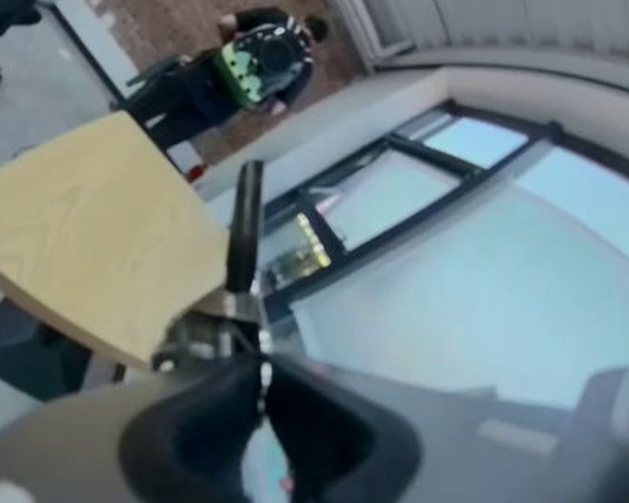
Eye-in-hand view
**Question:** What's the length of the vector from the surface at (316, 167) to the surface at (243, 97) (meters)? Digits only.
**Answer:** 0.85

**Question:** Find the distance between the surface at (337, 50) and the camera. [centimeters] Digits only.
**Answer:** 230

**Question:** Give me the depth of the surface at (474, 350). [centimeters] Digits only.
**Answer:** 78

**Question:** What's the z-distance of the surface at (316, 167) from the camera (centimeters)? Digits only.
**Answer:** 180

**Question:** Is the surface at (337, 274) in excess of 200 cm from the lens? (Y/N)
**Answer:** N

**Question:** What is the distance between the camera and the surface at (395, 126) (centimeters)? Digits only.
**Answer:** 182

